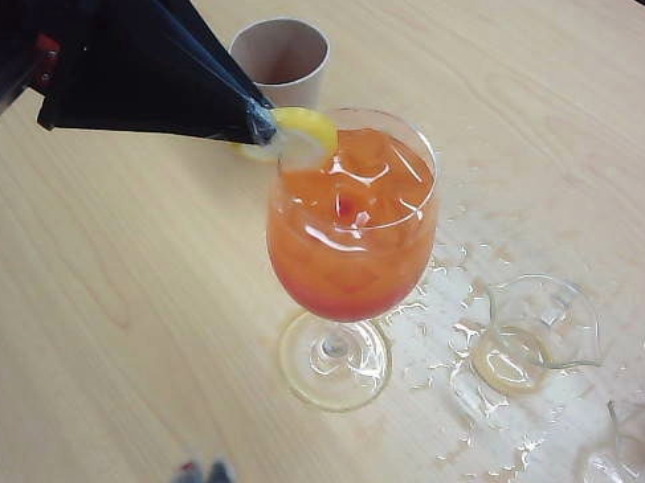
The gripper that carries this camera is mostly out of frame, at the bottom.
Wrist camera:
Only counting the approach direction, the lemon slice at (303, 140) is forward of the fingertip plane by 16.3 cm.
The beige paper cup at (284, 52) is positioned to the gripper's right.
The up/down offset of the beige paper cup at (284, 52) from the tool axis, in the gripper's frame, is 4.2 cm down.
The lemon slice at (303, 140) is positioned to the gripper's right.
